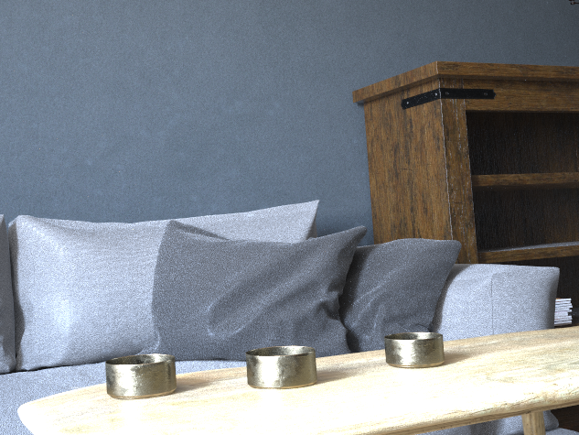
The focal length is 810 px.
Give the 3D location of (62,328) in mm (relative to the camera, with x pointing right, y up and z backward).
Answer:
(-539, -264, -1907)

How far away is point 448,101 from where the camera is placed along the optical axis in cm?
241

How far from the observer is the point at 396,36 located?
2.86m

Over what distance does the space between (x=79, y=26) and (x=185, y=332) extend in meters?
1.04

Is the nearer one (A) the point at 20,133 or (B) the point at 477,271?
(B) the point at 477,271

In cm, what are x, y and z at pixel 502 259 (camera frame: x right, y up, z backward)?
(64, -13, -251)

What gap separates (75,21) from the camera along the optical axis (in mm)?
2330

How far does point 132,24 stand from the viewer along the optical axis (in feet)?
7.91

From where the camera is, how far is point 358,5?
9.16 ft

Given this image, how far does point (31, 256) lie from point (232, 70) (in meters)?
0.94

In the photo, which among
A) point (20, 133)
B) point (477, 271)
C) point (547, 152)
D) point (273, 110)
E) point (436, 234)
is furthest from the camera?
point (547, 152)

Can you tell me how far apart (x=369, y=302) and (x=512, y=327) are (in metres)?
0.32

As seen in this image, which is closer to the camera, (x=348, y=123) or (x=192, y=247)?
(x=192, y=247)

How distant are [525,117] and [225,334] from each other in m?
1.73

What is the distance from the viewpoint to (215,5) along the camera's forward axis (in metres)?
2.54

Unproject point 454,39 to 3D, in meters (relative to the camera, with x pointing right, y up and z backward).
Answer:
(0.60, 0.65, -2.98)

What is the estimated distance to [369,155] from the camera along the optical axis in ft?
9.00

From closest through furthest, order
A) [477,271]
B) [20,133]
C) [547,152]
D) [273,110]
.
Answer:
[477,271]
[20,133]
[273,110]
[547,152]

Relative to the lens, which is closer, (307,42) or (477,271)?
(477,271)

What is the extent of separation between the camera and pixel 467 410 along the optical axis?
72cm

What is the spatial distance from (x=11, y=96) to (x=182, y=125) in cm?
52

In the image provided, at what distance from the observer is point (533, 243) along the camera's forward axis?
119 inches

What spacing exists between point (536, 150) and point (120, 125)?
5.15ft
